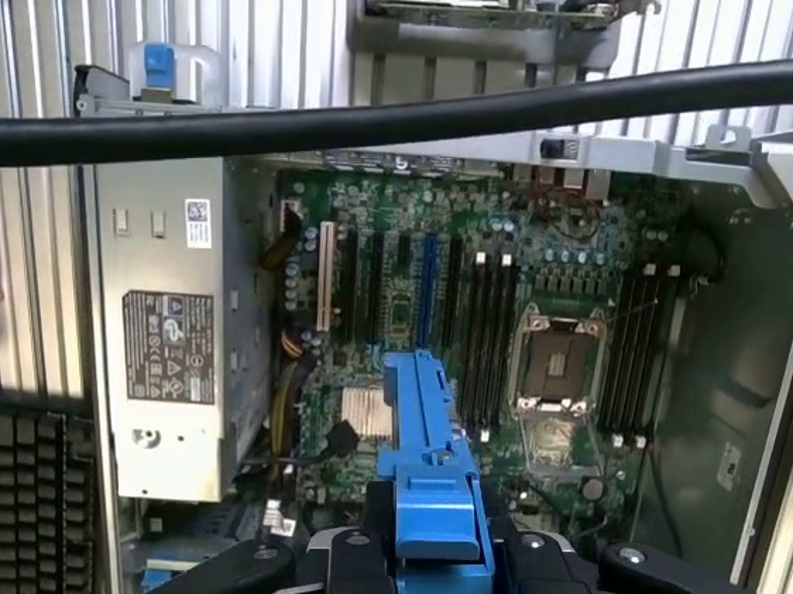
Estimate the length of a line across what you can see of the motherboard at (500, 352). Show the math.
True size ≈ 32.1 cm
Edge pixels: (280, 340), (662, 361)
Size in the image = √((662 − 280)² + (361 − 340)²) = 383 px
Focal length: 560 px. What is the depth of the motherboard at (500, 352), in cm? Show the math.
Distance = focal length × true size / size in the image = 560 × 32.1 / 383 = 46.9 cm
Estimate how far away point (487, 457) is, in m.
0.497
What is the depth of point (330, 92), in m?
0.431
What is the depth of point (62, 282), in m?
0.472
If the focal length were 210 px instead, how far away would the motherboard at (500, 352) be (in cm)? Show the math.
Distance = focal length × true size / size in the image = 210 × 32.1 / 383 = 17.6 cm
